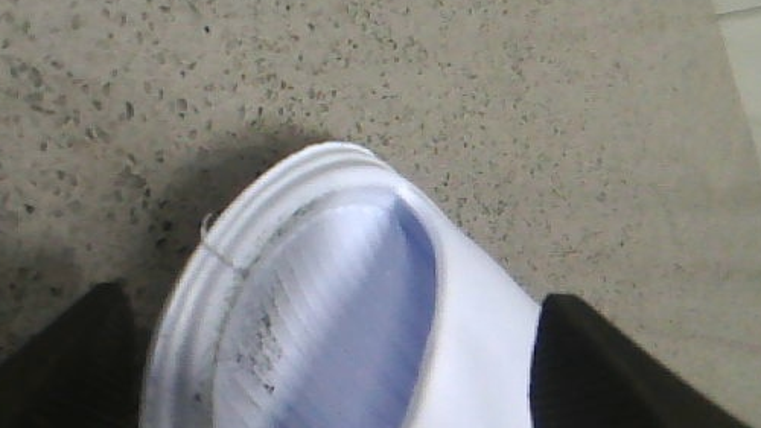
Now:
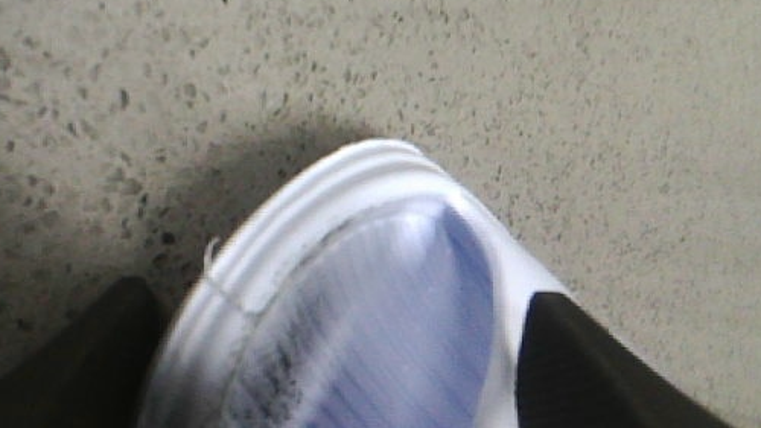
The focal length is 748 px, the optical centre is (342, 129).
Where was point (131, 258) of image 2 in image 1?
[138, 241]
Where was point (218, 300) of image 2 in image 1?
[213, 260]
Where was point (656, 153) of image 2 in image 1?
[592, 164]
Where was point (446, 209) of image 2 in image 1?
[398, 200]
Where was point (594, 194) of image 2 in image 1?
[536, 199]
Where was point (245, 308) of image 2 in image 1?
[235, 265]
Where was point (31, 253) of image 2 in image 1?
[58, 233]
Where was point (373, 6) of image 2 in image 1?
[331, 35]
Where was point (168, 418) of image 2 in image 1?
[176, 353]
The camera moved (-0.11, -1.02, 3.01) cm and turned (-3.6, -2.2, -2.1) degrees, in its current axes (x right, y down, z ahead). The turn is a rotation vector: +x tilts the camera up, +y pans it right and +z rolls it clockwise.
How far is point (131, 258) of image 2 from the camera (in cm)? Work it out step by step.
Same point in image 1: (138, 241)
Lens distortion: small
With the camera's turn undone = (138, 241) rotated by (3.6, 2.2, 2.1) degrees = (167, 186)
Parallax in y = 186 - 258 = -72 px
Pixels from centre = 186 - 129 = 57 px
Depth = (focal length * move down - pixels from centre * move ahead) / parallax = (748 * (-1.02) - 57 * 3.01) / (-72) = (-762.96 - 171.57) / (-72) = -934.53 / (-72) = 13.0 cm
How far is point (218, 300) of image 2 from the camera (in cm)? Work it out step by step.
Same point in image 1: (213, 260)
Lens distortion: small
With the camera's turn undone = (213, 260) rotated by (3.6, 2.2, 2.1) degrees = (240, 207)
Parallax in y = 207 - 300 = -93 px
Pixels from centre = 207 - 129 = 78 px
Depth = (focal length * move down - pixels from centre * move ahead) / parallax = (748 * (-1.02) - 78 * 3.01) / (-93) = (-762.96 - 234.78) / (-93) = -997.74 / (-93) = 10.7 cm
